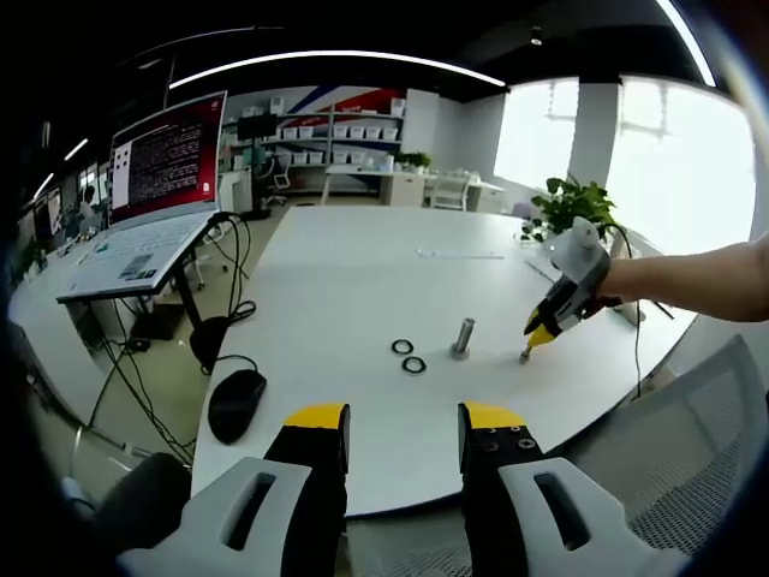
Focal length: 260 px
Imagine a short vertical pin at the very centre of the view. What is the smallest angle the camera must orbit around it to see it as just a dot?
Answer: 59°
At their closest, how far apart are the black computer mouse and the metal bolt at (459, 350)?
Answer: 11 inches
